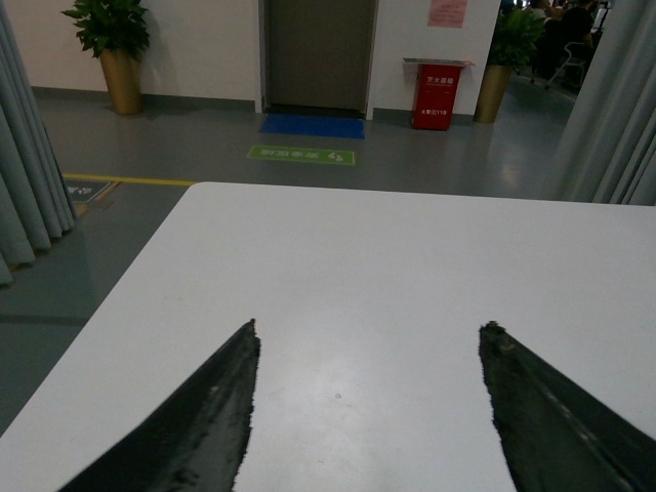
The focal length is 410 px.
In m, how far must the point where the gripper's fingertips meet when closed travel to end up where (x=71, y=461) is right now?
0.29

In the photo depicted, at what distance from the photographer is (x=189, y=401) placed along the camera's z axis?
71 millimetres

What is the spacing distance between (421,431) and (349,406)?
0.06 metres

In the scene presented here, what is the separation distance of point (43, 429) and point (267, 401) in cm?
16.6

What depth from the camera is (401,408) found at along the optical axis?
0.33 m

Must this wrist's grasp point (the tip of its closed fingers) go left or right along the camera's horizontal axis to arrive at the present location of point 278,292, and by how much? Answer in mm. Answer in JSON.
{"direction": "left", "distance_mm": 65}

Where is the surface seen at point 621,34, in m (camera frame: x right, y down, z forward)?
(0.792, -0.587, 1.094)

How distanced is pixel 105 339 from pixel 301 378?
194 millimetres

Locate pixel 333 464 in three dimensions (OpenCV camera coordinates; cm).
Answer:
(0.4, 14.9, 28.5)

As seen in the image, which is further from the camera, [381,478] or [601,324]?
[601,324]

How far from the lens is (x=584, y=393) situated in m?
0.07

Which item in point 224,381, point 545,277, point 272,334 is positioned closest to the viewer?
point 224,381

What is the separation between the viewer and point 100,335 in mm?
390

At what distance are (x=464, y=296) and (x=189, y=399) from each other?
1.455ft

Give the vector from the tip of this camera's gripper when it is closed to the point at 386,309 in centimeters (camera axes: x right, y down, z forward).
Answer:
(5.6, 4.1, 34.6)

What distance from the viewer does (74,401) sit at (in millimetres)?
325

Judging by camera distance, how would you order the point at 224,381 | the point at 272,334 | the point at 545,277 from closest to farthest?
the point at 224,381
the point at 272,334
the point at 545,277

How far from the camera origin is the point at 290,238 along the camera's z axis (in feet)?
1.88

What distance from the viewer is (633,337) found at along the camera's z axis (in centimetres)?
42.4

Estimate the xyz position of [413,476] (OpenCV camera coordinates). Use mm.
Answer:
(59, 154, 280)

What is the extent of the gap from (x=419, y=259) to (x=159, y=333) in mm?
326

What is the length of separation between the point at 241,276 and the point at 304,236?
0.411ft

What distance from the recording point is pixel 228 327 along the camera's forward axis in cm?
41.1

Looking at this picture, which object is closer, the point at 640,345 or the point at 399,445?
the point at 399,445

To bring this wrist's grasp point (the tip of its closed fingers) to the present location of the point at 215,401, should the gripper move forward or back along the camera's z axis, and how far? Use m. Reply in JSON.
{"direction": "back", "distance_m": 0.030}

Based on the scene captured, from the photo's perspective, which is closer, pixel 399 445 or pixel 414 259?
pixel 399 445

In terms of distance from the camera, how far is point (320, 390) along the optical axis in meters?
0.34
